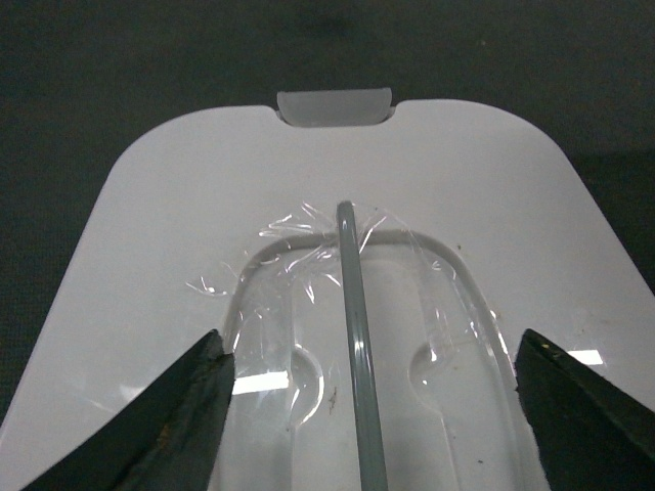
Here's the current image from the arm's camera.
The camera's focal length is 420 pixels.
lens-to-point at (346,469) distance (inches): 4.7
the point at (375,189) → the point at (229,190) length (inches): 2.6
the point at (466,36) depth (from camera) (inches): 13.0
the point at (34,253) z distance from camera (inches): 7.8
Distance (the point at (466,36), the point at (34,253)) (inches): 13.1
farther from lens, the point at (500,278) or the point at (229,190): point at (229,190)
